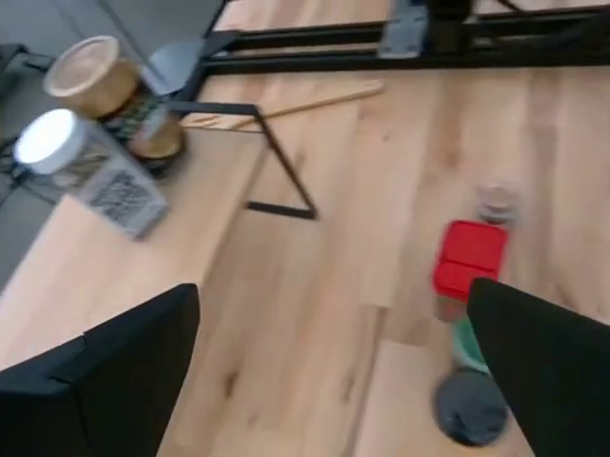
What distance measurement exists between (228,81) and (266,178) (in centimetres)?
21.4

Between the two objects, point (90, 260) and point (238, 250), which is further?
point (238, 250)

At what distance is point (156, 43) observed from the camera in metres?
2.245

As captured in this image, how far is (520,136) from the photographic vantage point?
1.485 ft

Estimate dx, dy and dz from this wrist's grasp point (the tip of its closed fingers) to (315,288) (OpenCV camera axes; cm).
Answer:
(0.3, 4.4, 32.8)

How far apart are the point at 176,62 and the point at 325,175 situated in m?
1.874

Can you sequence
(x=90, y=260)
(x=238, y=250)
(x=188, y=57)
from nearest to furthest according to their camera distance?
1. (x=90, y=260)
2. (x=238, y=250)
3. (x=188, y=57)

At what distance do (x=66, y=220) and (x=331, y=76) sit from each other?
387 millimetres

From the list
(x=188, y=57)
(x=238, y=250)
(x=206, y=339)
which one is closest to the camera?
(x=206, y=339)

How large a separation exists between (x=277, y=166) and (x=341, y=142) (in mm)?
87

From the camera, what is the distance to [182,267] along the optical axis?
12.42 inches

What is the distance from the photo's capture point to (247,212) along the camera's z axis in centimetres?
51.3

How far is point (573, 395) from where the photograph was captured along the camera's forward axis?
0.072m

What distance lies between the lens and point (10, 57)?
248.0 cm

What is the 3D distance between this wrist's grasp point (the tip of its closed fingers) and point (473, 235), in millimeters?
254

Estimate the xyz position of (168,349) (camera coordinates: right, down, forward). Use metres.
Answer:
(-0.030, 0.026, 0.088)

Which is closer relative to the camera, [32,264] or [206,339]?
[32,264]

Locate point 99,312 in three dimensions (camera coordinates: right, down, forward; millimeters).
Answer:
(-161, 66, 318)

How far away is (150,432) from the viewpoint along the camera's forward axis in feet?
0.268

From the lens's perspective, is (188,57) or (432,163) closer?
(432,163)

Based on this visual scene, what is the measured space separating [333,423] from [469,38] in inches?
18.22

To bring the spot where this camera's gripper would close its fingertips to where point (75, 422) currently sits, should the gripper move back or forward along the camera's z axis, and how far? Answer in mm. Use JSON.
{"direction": "back", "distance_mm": 51}

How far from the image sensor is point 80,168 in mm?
270

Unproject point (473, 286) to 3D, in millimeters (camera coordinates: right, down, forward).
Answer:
(44, 15, 108)

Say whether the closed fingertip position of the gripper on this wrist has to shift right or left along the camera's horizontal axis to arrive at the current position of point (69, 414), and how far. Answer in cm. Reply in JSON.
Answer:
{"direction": "left", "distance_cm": 4.1}

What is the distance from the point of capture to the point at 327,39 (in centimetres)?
60.1

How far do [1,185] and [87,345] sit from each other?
98.24 inches
